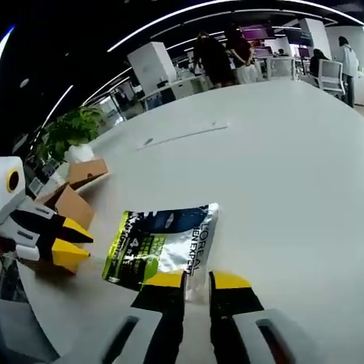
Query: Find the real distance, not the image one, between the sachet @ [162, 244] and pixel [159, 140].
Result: ~0.350 m
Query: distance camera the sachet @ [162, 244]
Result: ~0.186 m
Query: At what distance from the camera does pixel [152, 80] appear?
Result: ~4.509 m
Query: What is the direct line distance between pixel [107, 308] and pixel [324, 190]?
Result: ~0.317 m
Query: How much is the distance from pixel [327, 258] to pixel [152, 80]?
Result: ~5.739 m
